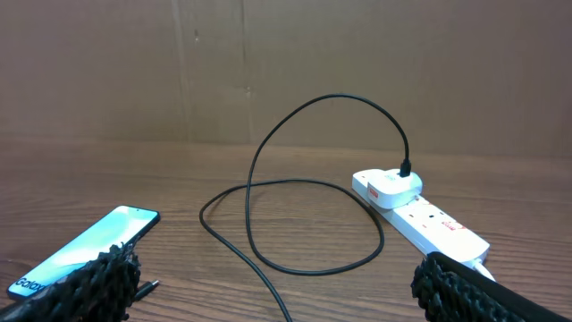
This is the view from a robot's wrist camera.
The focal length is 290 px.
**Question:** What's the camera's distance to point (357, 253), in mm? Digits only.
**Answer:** 345

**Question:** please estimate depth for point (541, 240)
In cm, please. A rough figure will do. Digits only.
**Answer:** 36

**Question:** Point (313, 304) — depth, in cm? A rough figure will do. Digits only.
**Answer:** 29

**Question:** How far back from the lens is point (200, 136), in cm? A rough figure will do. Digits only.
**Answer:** 66

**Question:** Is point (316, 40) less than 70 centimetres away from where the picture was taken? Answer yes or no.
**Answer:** Yes.

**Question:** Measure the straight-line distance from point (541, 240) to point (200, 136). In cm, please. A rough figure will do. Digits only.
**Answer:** 61

